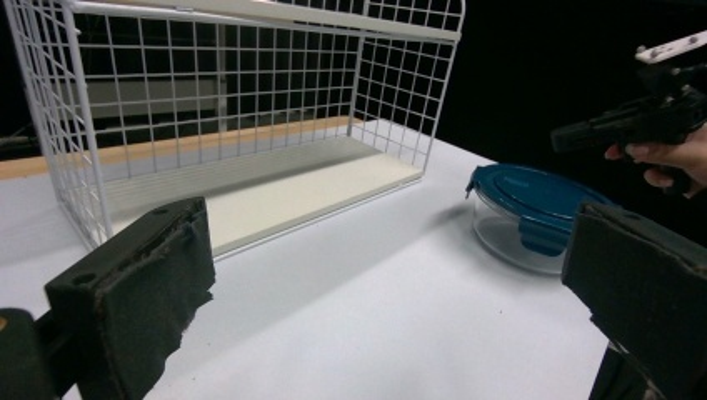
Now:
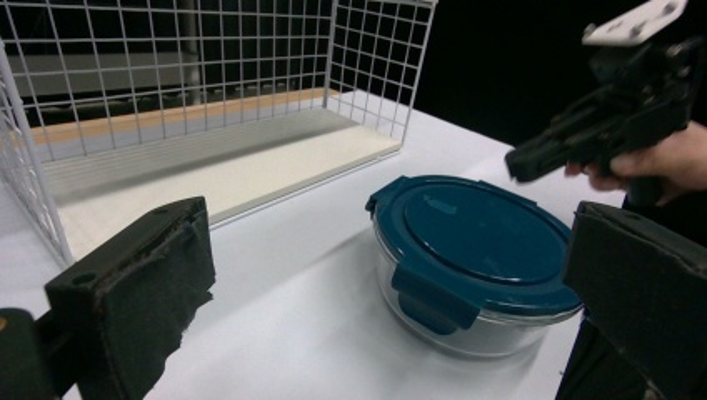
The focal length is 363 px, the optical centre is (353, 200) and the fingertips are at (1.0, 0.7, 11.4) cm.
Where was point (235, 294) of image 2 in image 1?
[266, 311]
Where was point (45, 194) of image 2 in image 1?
[104, 213]
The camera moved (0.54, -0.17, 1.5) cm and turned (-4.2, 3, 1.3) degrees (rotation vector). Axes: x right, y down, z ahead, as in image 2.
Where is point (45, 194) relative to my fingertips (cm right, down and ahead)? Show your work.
In image 1: (104, 213)
Lens distortion: small
Corrected for the turn = (104, 213) rotated by (4.2, -3, -1.3) degrees = (75, 192)
Parallax in x = 75 - 45 = 30 px
Pixels from centre = 75 - 353 = -278 px
Depth = (focal length · move right - pixels from centre · move ahead) / parallax = (363 · 0.54 - (-278) · 1.5) / 30 = (196.02 - (-417)) / 30 = 613.02 / 30 = 20.4 cm
Right of the camera ≈ -17.5 cm
Down from the camera ≈ -0.4 cm
From the fingertips = (right, down, depth) - fingertips = (-17.5, -0.4, 20.4) - (1.0, 0.7, 11.4) = (-18.5, -1.1, 9.0) cm
Between the fingers? no
